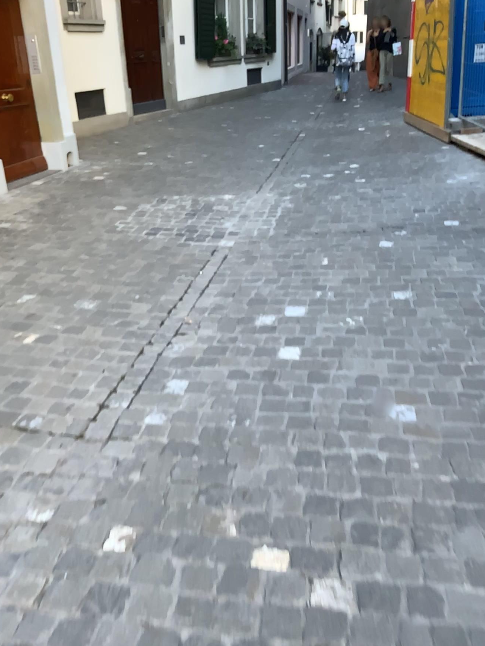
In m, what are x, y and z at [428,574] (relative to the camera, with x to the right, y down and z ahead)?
(0.47, 0.63, 1.53)

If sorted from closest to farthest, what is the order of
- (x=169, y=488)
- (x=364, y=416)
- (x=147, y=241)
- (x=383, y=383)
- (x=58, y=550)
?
(x=58, y=550), (x=169, y=488), (x=364, y=416), (x=383, y=383), (x=147, y=241)

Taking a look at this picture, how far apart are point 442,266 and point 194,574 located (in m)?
2.47

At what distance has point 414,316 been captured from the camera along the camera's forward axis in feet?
9.43

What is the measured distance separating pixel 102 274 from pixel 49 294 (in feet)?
1.24

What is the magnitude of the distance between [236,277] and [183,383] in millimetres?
1183

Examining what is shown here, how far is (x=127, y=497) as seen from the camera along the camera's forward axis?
1.87 meters

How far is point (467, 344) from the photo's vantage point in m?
2.60

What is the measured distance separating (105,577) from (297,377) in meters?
1.14

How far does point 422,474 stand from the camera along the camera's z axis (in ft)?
6.13

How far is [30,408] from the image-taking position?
7.69 ft

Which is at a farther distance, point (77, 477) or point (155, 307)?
point (155, 307)

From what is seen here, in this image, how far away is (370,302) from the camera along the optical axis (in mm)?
3059

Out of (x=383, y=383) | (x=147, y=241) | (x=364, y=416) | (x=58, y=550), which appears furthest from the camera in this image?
(x=147, y=241)

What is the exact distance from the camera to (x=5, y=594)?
1.55 m

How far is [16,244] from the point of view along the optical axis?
425 centimetres

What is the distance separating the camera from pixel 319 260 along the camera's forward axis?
3689 millimetres

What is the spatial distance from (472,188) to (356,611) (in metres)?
4.27

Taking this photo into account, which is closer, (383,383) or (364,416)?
(364,416)

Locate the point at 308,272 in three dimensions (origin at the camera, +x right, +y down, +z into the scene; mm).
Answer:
(392, -303, 3530)

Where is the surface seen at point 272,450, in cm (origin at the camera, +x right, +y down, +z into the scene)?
(10, 43, 204)

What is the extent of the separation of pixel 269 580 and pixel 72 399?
1188 mm

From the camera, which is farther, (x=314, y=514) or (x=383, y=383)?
(x=383, y=383)
